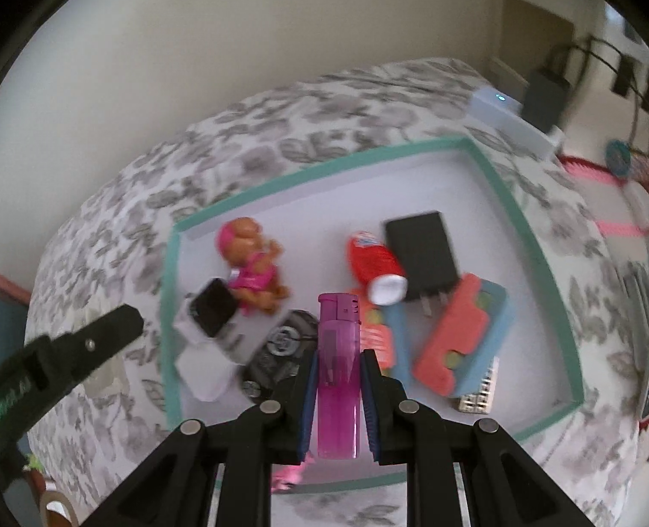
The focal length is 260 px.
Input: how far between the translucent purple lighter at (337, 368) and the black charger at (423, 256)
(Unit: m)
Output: 0.087
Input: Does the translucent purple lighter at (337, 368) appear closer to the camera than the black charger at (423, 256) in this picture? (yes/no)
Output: Yes
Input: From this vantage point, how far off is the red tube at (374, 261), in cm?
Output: 14.8
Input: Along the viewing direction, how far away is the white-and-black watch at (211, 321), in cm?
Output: 16.4
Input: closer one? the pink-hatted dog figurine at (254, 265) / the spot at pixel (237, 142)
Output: pink-hatted dog figurine at (254, 265)
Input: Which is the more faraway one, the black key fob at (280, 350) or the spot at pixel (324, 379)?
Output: black key fob at (280, 350)
